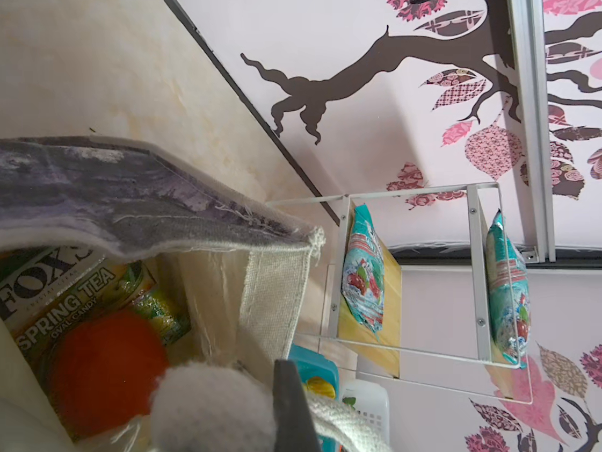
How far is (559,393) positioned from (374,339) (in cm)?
51.9

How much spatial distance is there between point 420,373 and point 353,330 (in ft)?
1.725

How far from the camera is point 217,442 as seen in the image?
0.232 feet

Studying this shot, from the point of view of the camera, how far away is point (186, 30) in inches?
19.59

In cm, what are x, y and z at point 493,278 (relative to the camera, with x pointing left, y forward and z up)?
(-22.1, 46.8, -5.4)

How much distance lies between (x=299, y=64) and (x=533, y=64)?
32.3 centimetres

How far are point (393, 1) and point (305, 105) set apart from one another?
9.27 inches

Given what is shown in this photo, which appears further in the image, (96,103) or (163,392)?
(96,103)

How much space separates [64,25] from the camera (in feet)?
1.109

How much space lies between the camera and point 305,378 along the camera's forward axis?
61.7cm

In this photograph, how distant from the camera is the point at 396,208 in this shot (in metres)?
0.953

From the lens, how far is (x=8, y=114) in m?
0.293

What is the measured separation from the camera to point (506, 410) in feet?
2.890

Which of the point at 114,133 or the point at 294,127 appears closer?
the point at 114,133

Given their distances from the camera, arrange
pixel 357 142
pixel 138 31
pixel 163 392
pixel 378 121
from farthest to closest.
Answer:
pixel 357 142 → pixel 378 121 → pixel 138 31 → pixel 163 392

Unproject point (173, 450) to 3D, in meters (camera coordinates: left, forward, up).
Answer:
(0.024, 0.067, -0.038)

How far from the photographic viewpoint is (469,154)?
73.5 cm
